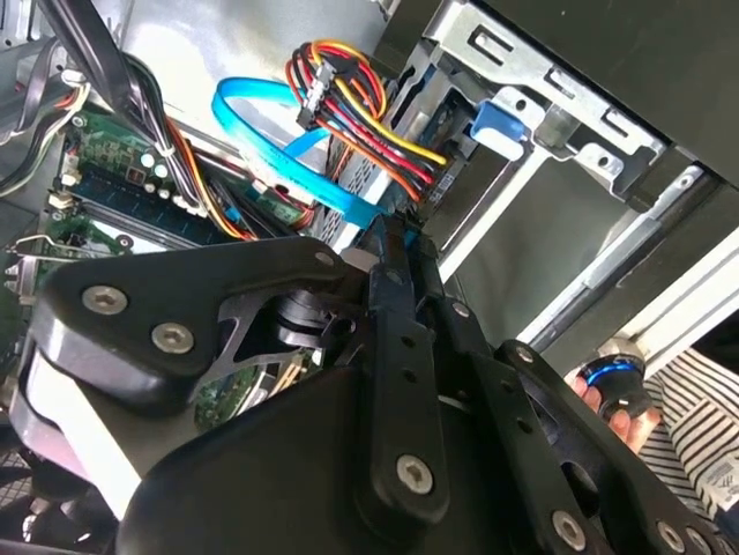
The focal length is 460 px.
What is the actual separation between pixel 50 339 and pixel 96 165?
0.878 ft

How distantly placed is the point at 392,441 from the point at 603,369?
0.40 meters

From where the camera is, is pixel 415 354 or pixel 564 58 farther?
pixel 564 58

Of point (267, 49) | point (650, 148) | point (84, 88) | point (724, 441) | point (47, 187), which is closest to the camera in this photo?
point (650, 148)

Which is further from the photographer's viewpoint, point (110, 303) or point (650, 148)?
point (650, 148)

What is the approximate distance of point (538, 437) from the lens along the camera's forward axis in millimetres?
82

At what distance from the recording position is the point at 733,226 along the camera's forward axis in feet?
0.48

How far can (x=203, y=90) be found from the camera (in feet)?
0.93

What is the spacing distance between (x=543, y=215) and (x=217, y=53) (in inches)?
8.23

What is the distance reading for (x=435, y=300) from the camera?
4.99 inches

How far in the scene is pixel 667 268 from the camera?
0.514ft

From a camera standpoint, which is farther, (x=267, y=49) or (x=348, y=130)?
(x=267, y=49)

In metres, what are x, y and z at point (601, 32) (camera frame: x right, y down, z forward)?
(0.058, -0.060, 0.113)

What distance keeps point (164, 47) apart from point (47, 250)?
154 mm

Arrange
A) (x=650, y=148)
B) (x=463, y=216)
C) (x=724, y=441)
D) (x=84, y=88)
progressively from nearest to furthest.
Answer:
(x=650, y=148)
(x=463, y=216)
(x=84, y=88)
(x=724, y=441)

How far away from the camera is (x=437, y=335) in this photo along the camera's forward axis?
0.387 ft

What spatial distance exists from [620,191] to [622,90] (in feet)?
0.13

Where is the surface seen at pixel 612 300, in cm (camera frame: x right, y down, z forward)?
(8.9, 0.9, 16.4)

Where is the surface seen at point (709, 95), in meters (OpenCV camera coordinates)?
(0.093, -0.049, 0.123)

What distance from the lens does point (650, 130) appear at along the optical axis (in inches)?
5.26

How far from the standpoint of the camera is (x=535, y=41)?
117mm

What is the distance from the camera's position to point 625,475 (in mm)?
87

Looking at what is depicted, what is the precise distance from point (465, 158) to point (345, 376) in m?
0.10
